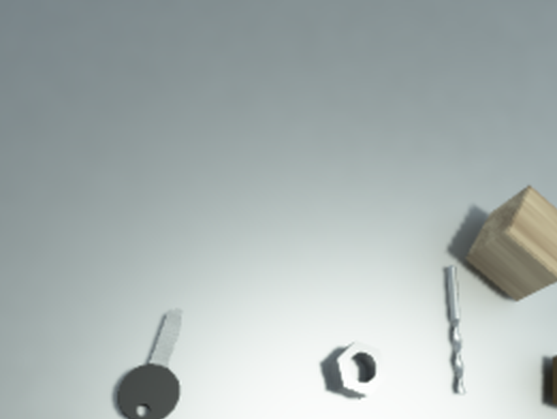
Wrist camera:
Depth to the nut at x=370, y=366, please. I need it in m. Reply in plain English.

Along the camera's viewing axis, the nut at x=370, y=366 is 0.243 m out.

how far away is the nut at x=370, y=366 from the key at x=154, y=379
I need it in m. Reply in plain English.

Measured point to point, the key at x=154, y=379 and the nut at x=370, y=366 are 0.083 m apart.

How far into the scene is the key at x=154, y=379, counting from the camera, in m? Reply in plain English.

Relative to the camera, the key at x=154, y=379 sits at a depth of 0.220 m.

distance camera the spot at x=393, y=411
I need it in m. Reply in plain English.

Looking through the camera, the spot at x=393, y=411 is about 0.242 m away.

